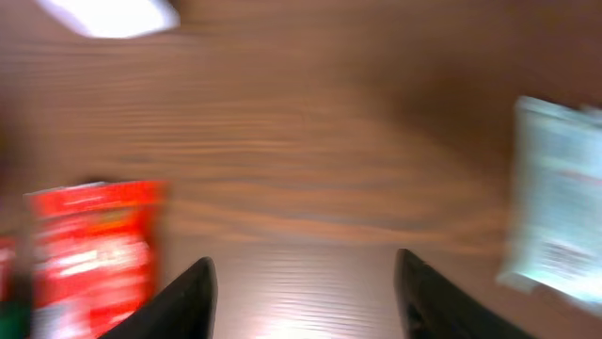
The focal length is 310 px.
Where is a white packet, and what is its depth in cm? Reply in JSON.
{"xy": [556, 212], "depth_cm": 21.5}
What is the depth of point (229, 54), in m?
0.297
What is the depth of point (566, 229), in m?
0.212
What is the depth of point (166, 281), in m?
0.283
